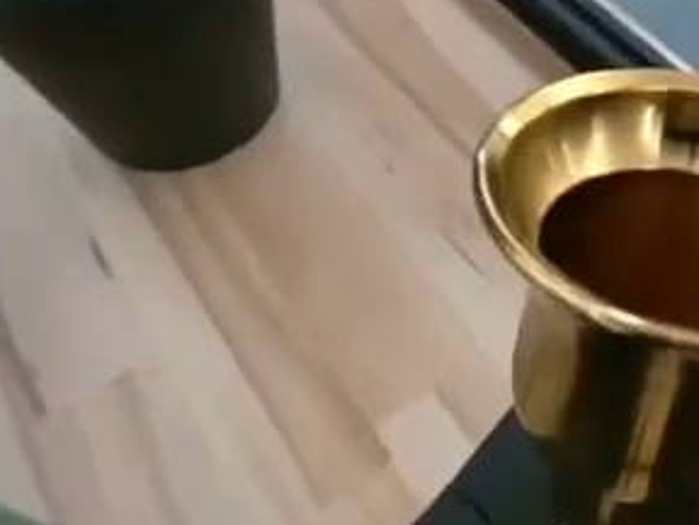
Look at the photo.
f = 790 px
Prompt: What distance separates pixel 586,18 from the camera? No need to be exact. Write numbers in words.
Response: Thirty-two centimetres.

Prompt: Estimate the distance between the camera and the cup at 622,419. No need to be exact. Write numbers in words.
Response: Seven centimetres.

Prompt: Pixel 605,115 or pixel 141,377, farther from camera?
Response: Pixel 141,377.

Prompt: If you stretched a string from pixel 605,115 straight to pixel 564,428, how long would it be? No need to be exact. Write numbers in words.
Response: Three centimetres.

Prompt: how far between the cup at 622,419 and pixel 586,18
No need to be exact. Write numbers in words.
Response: Twenty-nine centimetres.

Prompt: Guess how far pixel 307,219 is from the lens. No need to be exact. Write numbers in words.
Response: Thirty-one centimetres.

